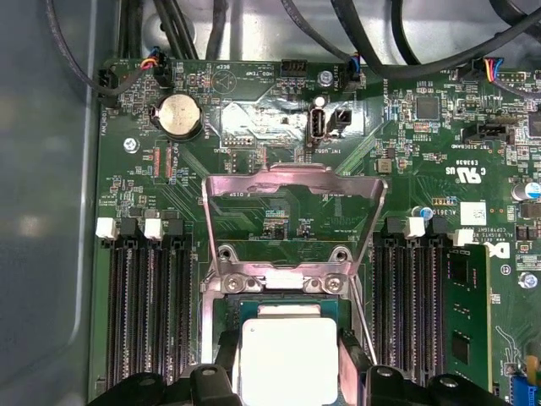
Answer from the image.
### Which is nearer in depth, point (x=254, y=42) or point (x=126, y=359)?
point (x=126, y=359)

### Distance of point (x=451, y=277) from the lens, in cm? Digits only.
15.2

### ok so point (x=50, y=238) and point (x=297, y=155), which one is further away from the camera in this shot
point (x=297, y=155)

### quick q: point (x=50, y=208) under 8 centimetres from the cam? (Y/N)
N.

